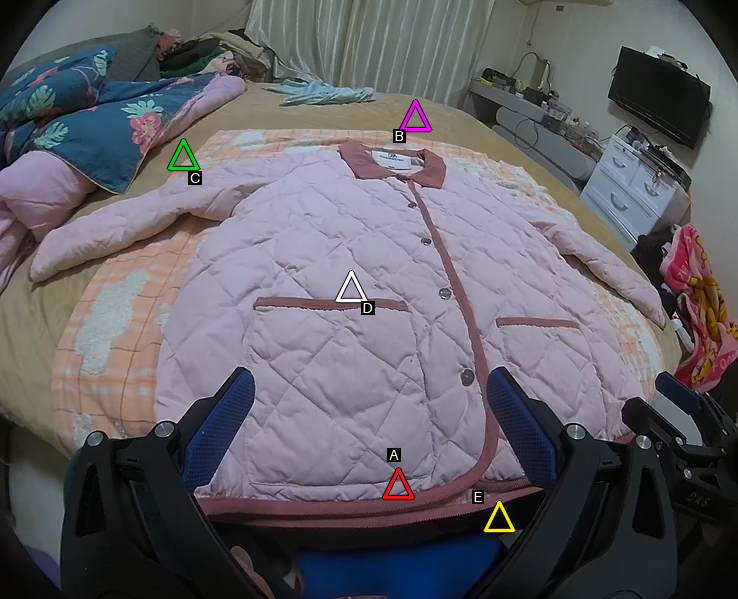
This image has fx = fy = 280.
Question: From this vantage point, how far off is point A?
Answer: 7.3 in, roughly.

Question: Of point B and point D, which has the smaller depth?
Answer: That's point D.

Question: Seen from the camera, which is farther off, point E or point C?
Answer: Point C is deeper.

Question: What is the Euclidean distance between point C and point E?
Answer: ~35.8 in

